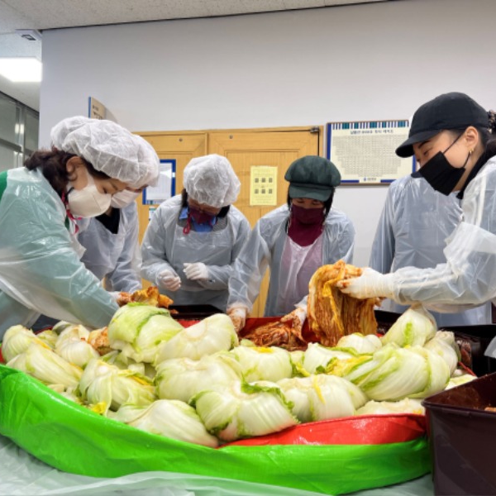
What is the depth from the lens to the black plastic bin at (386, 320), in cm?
196.7
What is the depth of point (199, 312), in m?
2.42
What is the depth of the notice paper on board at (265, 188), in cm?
459.0
